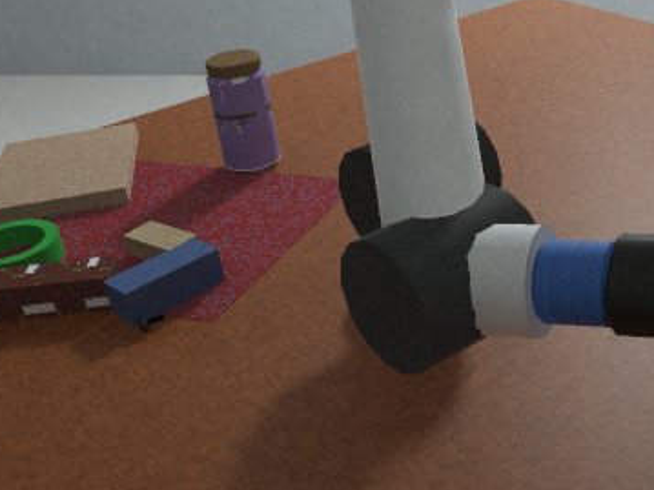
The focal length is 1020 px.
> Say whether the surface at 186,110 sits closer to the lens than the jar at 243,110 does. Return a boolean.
False
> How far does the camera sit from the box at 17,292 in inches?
39 inches
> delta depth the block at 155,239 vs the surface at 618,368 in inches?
11 inches
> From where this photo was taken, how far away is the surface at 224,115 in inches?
47 inches
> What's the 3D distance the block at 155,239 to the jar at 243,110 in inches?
8 inches
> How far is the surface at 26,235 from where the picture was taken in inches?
45 inches
